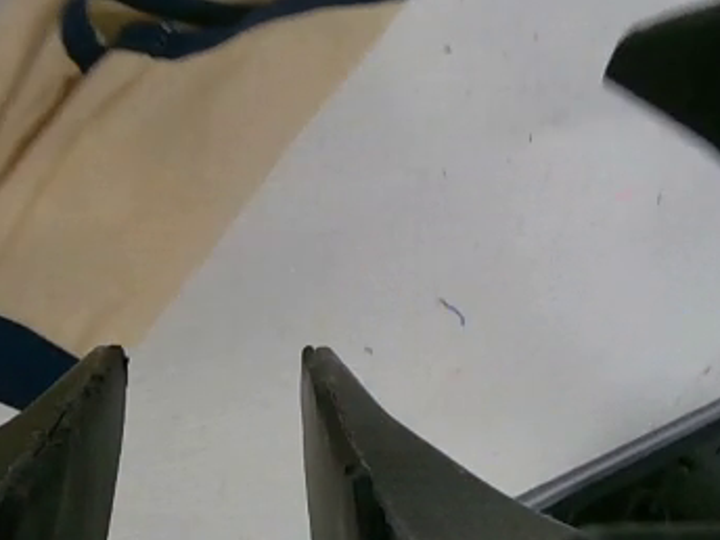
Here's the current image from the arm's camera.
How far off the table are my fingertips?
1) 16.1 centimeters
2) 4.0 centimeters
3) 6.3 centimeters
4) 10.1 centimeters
4
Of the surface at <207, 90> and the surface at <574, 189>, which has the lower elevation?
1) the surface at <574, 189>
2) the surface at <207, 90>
1
